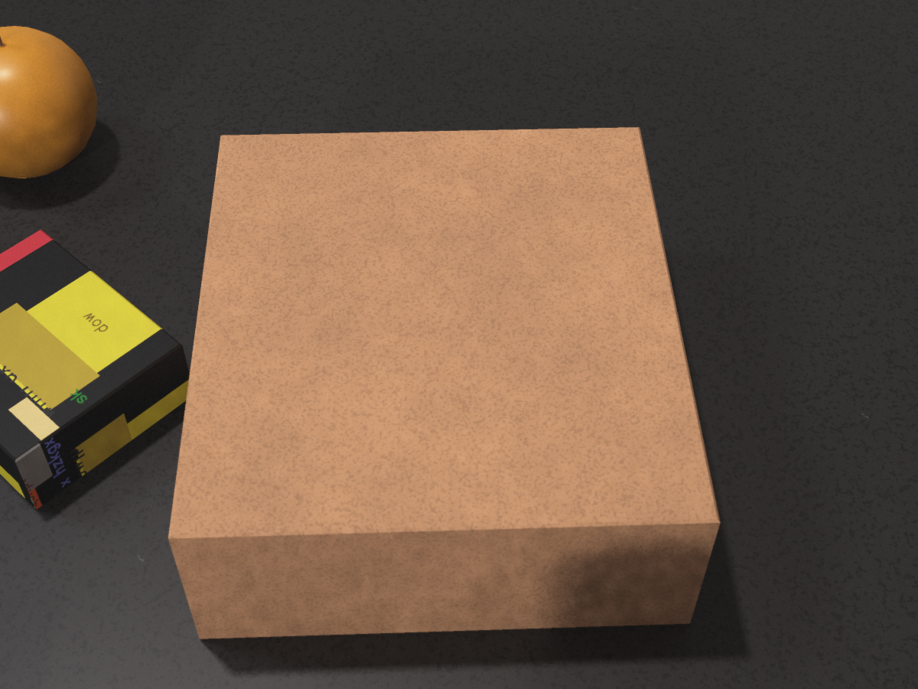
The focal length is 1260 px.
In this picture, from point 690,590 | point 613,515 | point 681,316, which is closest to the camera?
point 613,515

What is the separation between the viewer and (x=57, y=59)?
0.504 m

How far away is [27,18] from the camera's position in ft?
1.995

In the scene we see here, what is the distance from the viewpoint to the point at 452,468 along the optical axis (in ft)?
1.198

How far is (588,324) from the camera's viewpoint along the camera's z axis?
402 millimetres

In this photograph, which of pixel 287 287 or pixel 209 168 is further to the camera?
pixel 209 168

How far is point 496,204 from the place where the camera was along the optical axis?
1.436ft

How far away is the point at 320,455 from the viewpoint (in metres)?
0.368

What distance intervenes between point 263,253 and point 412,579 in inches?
4.83

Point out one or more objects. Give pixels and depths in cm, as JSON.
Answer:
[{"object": "box", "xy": [74, 369], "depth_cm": 42.9}]

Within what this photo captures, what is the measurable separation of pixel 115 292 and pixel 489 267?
13.7 cm

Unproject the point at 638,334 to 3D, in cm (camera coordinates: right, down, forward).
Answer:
(5.7, -0.3, 39.9)

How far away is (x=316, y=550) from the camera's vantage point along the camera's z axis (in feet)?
1.173

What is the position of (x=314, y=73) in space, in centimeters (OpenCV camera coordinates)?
(-6.7, -12.5, 58.2)

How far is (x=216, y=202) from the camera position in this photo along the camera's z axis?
17.23 inches

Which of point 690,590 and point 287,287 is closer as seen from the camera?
point 690,590

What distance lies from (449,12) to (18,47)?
0.686 ft

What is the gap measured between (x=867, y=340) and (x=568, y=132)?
0.453ft
